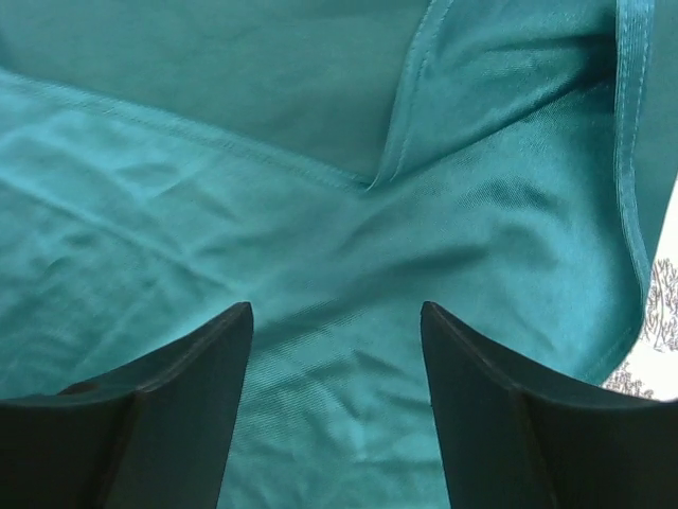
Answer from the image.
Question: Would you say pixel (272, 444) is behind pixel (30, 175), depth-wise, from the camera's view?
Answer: yes

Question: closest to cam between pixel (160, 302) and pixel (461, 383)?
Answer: pixel (461, 383)

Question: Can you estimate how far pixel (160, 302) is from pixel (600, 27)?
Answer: 219 mm

